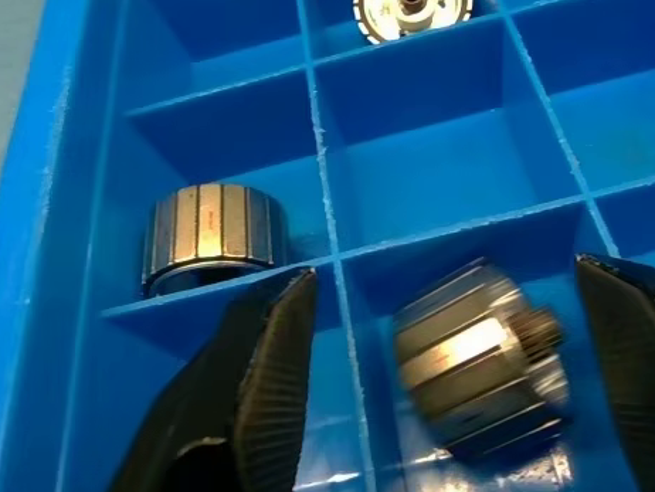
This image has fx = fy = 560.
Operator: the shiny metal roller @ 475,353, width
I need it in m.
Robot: Best guess: 0.032 metres.
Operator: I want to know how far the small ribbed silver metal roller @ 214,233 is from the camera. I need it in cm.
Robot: Close to 12.7 centimetres.
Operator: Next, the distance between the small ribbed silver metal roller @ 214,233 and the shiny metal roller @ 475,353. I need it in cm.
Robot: approx 6.4 centimetres
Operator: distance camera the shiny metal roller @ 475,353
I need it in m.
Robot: Maybe 0.107 metres.
